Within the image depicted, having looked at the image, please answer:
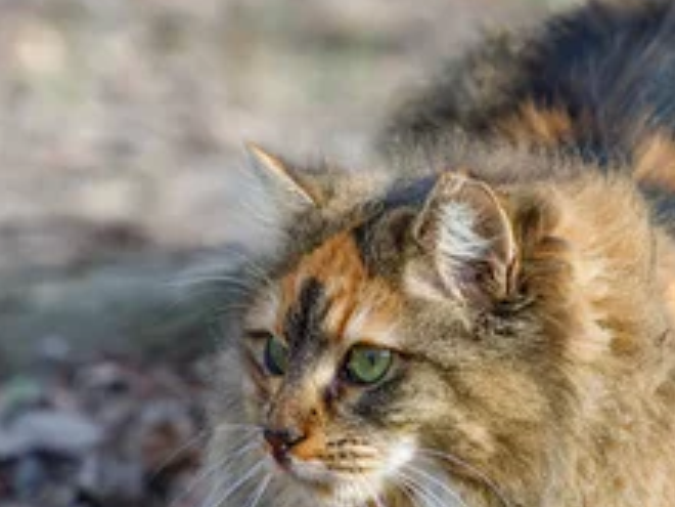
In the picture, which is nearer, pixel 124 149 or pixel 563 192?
pixel 563 192

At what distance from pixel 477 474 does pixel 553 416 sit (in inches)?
6.6

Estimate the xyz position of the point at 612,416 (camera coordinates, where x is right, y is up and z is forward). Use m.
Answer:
(0.49, -0.29, 3.97)

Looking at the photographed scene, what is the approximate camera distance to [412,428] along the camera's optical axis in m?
3.87

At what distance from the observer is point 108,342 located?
6.89m

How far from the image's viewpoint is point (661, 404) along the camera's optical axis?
4041 mm

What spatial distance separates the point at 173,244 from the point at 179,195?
998 mm

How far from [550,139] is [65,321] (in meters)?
2.63

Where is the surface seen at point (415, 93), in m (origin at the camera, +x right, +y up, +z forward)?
(0.19, 0.39, 5.55)

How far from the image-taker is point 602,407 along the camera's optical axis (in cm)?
396

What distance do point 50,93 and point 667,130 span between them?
6088 millimetres

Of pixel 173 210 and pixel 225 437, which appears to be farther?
pixel 173 210

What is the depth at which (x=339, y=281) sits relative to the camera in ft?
13.1

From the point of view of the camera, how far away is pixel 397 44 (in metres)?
11.6

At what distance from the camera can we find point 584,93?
16.2 feet

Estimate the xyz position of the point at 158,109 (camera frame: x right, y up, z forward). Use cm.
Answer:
(-83, 67, 1035)

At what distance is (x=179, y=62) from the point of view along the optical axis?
11209 mm

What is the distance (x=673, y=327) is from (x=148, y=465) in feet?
7.34

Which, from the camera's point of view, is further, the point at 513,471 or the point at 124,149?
the point at 124,149

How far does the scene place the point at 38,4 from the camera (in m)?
12.0

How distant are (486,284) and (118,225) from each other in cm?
435
